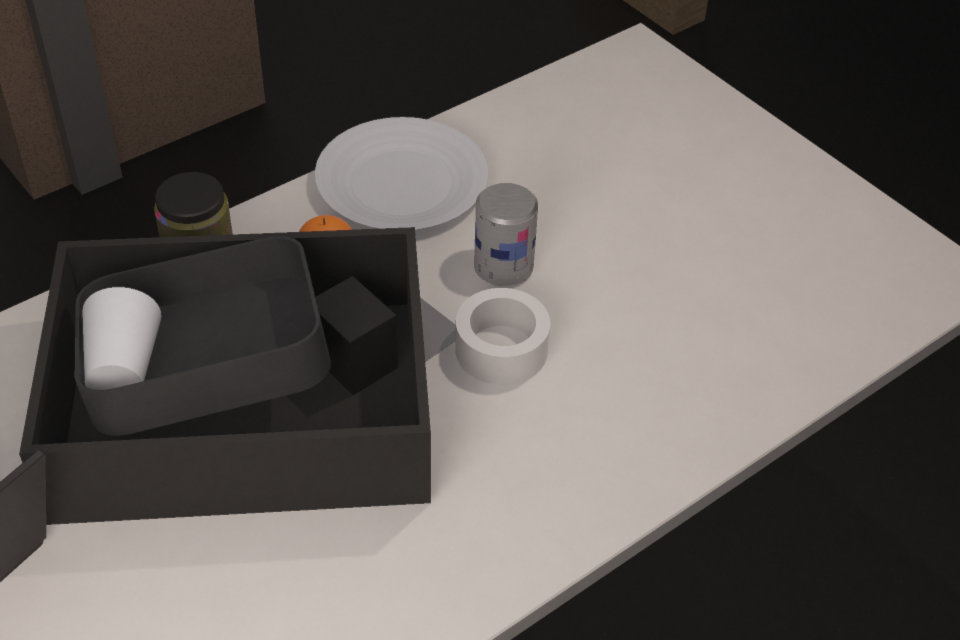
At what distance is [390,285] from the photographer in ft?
5.236

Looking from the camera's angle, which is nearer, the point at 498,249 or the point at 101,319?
the point at 101,319

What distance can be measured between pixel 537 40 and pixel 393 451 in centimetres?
223.9

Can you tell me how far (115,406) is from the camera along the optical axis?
4.370 ft

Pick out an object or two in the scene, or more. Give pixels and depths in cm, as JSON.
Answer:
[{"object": "cup", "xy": [118, 337], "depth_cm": 137.1}, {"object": "bin", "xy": [214, 328], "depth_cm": 147.4}]

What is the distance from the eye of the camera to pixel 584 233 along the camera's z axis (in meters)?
1.722

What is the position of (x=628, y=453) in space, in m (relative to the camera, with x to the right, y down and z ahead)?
(0.163, 0.146, 1.481)

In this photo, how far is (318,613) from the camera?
1.335 meters

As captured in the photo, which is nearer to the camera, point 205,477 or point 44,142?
point 205,477

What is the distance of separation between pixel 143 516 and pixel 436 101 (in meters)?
1.992

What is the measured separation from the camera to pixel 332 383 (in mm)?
1535

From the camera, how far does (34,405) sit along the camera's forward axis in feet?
4.435

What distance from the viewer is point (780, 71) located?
3356 millimetres

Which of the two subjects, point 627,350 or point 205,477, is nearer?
point 205,477

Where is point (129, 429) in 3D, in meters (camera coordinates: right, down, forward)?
(-0.351, 0.110, 1.351)

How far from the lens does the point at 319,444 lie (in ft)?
4.394

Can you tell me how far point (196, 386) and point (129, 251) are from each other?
0.843ft

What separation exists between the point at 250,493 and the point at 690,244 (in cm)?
65.8
